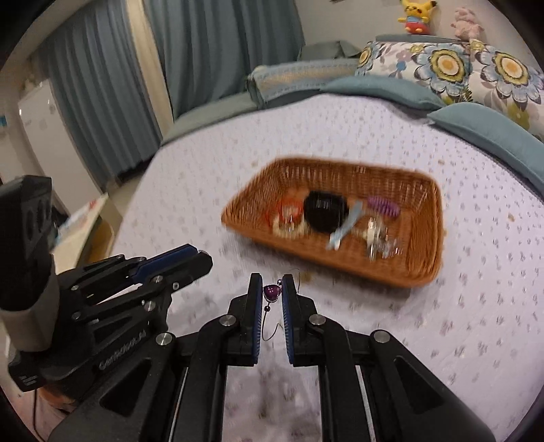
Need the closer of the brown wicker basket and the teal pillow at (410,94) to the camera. brown wicker basket
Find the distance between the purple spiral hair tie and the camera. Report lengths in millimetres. 264
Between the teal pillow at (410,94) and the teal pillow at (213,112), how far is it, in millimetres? 1337
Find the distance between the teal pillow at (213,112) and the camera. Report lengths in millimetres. 1370
